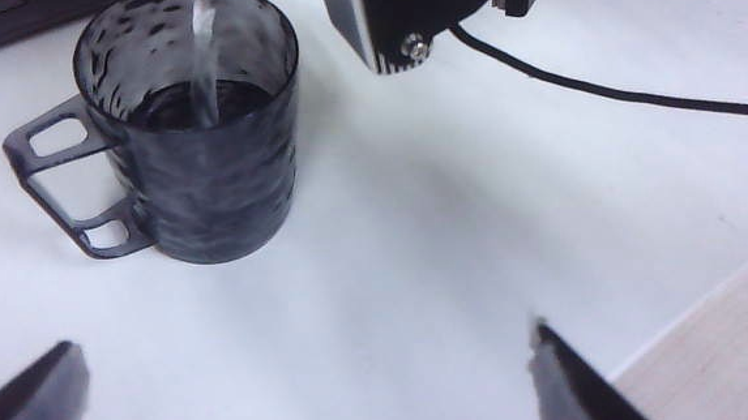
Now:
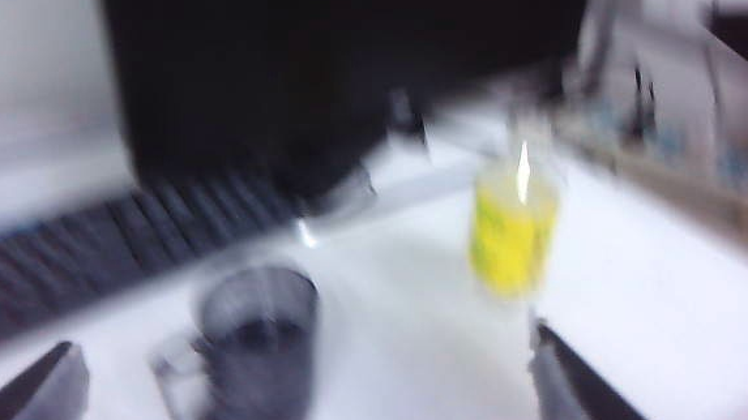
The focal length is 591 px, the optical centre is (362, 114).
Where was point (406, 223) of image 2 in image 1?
out of view
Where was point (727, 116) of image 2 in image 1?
out of view
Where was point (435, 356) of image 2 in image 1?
[459, 124]
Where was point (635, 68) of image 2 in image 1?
out of view
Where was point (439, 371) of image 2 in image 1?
[464, 143]
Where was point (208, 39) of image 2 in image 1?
out of view
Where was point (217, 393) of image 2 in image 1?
[130, 184]
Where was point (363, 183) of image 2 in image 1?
out of view
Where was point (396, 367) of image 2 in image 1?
[404, 137]
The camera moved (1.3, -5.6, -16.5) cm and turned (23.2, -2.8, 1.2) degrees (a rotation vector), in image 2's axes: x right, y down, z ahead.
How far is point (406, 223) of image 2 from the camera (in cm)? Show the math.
Match in image 1: out of view, so can't triangulate
Depth ≈ 59.4 cm
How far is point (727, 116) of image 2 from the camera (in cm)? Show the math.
Match in image 1: out of view, so can't triangulate
Depth ≈ 82.5 cm
